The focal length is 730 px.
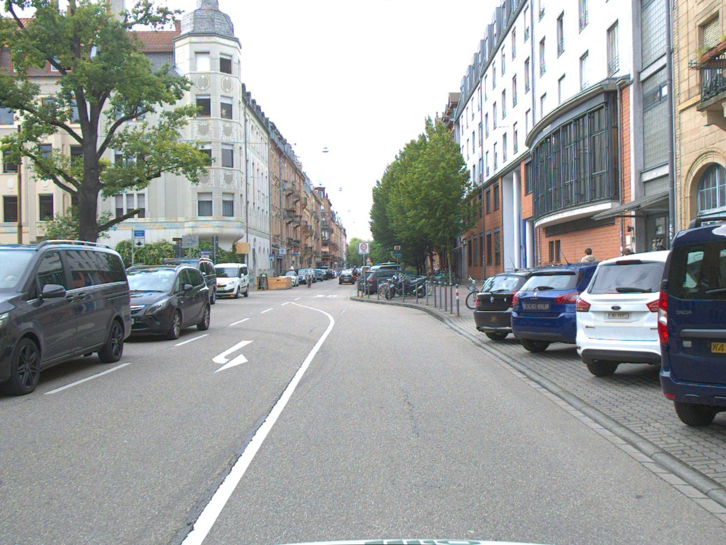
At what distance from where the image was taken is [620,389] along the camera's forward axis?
866cm

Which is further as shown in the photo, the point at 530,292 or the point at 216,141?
the point at 216,141

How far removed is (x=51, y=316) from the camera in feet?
32.5

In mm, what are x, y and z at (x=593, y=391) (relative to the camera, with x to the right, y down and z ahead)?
(2729, 1340, 8620)

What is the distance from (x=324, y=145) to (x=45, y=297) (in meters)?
37.2

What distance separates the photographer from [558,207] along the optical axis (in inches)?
1224

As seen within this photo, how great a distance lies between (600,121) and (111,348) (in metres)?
22.5

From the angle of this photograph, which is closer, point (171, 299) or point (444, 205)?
point (171, 299)

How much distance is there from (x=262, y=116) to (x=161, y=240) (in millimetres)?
25727

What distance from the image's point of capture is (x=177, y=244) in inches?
1876

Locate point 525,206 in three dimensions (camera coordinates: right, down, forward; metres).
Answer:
(9.39, -3.61, 42.11)

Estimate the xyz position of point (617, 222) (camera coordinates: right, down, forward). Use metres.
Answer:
(9.31, -1.72, 26.49)

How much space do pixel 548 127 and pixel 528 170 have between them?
10220 mm

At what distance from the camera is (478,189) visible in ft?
195

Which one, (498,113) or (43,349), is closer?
(43,349)

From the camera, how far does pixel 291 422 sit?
732 cm

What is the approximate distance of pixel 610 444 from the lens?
6.28 m

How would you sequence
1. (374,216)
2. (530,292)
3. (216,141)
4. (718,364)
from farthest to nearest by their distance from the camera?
(374,216) > (216,141) > (530,292) > (718,364)

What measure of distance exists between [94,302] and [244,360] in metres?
2.50

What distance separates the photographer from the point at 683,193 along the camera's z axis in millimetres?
20728

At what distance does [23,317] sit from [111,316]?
2.80m

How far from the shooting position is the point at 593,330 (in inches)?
365

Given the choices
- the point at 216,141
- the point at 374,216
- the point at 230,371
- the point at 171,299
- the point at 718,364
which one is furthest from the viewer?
the point at 374,216
